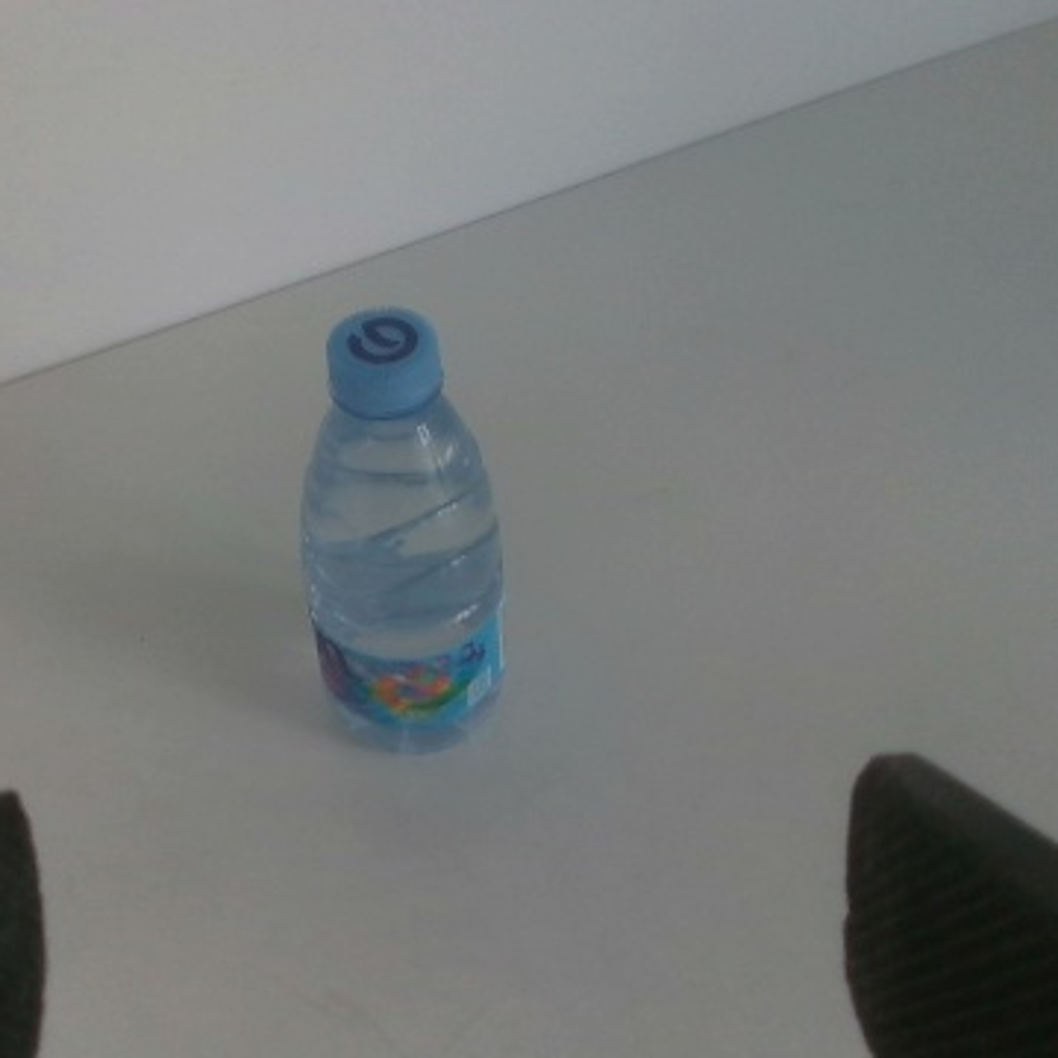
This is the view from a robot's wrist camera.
- To fill a windowsill from end to end, which would you need a greater number of, the blue cap near x=386, y=348 or the bottle near x=404, y=577?
A. the bottle
B. the blue cap
- B
- If a camera held a short fixed distance away must tile images to capture a whole object, which of the bottle near x=404, y=577 or the blue cap near x=386, y=348 would need more tiles?
A. the blue cap
B. the bottle
- B
